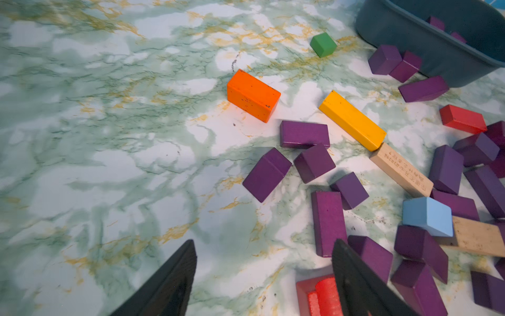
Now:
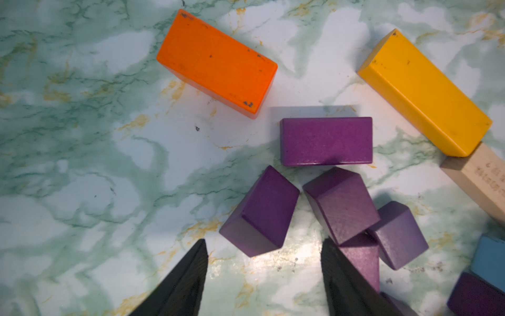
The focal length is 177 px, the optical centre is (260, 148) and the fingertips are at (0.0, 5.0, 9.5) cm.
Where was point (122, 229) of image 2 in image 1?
[179, 177]
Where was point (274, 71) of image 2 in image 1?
[279, 95]
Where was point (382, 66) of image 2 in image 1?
[328, 103]
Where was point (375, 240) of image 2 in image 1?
[338, 190]
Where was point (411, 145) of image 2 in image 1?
[351, 145]
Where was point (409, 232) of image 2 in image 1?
[356, 185]
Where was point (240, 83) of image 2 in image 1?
[264, 97]
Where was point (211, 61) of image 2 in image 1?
[252, 88]
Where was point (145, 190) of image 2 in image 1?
[199, 154]
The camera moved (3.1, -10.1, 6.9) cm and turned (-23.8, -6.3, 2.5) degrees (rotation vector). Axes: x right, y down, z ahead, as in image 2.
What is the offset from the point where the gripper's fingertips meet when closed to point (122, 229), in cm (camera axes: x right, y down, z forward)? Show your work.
Same point in image 1: (179, 177)
Lens distortion: small
With the camera's turn undone = (179, 177) rotated by (23.8, 6.3, -2.5) degrees = (200, 106)
Disparity in y = 106 − 229 = -123 px
Pixels from centre = 106 − 148 = -42 px
Depth = (focal length × move down − pixels from centre × move ahead) / disparity = (177 × (-10.1) − (-42) × 6.9) / (-123) = (-1787.7 − (-289.8)) / (-123) = -1497.9 / (-123) = 12.2 cm
Right of the camera ≈ -9.6 cm
Down from the camera ≈ 5.3 cm
From the fingertips = (right, down, depth) − fingertips = (-9.6, 5.3, 12.2) − (0.0, 5.0, 9.5) = (-9.6, 0.3, 2.7) cm
Between the fingers? no
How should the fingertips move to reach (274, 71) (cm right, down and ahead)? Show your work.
Same point in image 1: (279, 95)
Lens distortion: small
With the camera's turn undone = (279, 95) rotated by (23.8, 6.3, -2.5) degrees = (302, -7)
Disparity in y = -7 − 71 = -78 px
Pixels from centre = -7 − 148 = -155 px
Depth = (focal length × move down − pixels from centre × move ahead) / disparity = (177 × (-10.1) − (-155) × 6.9) / (-78) = (-1787.7 − (-1069.5)) / (-78) = -718.2 / (-78) = 9.2 cm
Right of the camera ≈ 0.7 cm
Down from the camera ≈ -3.7 cm
From the fingertips = (right, down, depth) − fingertips = (0.7, -3.7, 9.2) − (0.0, 5.0, 9.5) = (0.7, -8.7, -0.3) cm
Between the fingers? no
